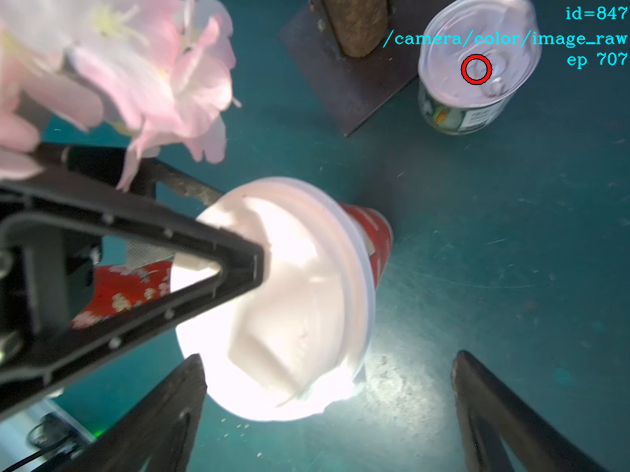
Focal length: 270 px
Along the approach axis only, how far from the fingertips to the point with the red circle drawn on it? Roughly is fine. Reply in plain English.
Close to 148 mm.
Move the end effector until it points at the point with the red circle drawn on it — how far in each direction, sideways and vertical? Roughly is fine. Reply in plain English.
Needs 106 mm to the right and 98 mm up to point at the point with the red circle drawn on it.
